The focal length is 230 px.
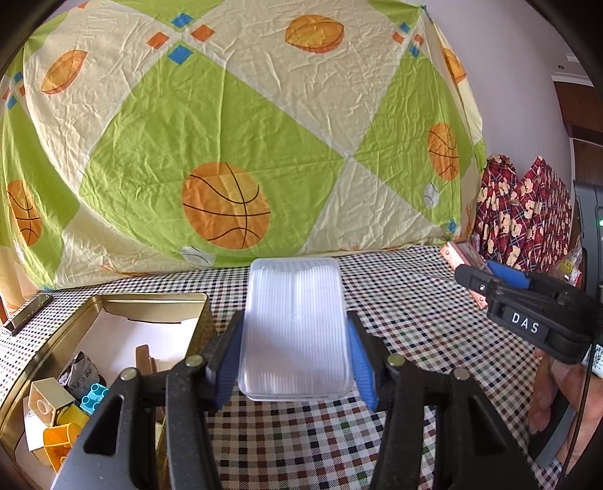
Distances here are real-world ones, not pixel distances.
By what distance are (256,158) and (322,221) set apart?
0.570ft

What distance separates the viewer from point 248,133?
34.8cm

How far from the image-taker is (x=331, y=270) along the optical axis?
128mm

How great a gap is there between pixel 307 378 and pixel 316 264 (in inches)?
2.47

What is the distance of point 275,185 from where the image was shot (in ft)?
1.29

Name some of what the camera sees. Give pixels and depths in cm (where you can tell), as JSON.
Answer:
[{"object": "ribbed translucent plastic case", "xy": [295, 331], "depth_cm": 10.6}, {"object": "open gold tin", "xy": [94, 307]}]

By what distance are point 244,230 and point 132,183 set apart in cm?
22.7

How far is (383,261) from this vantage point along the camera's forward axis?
1.509 feet

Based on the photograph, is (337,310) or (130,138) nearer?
(337,310)

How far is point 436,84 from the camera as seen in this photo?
0.40m

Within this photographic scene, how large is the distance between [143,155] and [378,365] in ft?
1.40

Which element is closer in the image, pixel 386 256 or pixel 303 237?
pixel 303 237

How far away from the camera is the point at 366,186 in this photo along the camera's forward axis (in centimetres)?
44.3

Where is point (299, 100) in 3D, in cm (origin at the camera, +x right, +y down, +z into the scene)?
(0.8, -28.7, 35.1)

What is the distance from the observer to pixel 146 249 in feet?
1.24

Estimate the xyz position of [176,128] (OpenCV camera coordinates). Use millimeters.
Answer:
(-199, -218, 307)

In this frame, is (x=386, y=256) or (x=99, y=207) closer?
(x=99, y=207)

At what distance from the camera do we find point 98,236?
334mm
